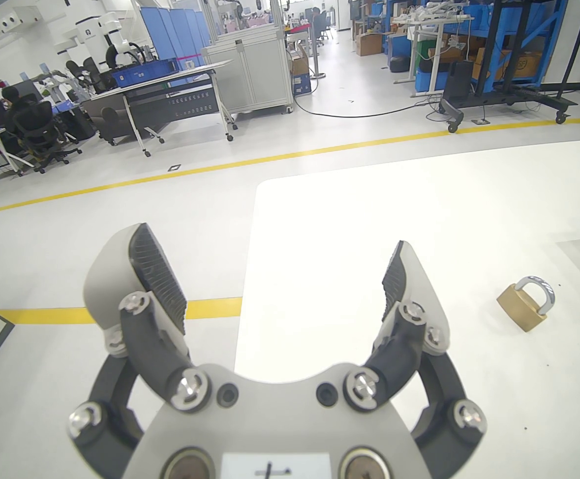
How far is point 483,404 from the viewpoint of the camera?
0.215m

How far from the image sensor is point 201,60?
3061mm

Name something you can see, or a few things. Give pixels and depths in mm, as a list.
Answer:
- padlock [522, 309]: 246 mm

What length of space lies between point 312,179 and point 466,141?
6.908 ft

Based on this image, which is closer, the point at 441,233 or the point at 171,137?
the point at 441,233

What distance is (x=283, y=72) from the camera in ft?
9.202

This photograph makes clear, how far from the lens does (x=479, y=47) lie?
2200 mm

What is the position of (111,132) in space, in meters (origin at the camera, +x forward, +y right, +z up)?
(3.269, -2.643, 1.584)

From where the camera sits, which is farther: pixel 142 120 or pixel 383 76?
pixel 383 76

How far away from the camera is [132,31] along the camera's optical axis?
450.2cm

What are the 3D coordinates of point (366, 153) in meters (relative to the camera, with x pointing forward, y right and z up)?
(2.055, 0.676, 0.753)

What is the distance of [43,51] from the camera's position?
404.3 cm

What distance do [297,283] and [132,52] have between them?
4.233m

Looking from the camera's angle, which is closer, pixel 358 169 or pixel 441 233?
pixel 441 233

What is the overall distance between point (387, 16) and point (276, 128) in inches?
140.27

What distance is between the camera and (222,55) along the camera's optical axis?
2640 mm

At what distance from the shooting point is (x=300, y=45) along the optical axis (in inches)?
132.23

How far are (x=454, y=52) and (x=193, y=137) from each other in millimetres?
3219
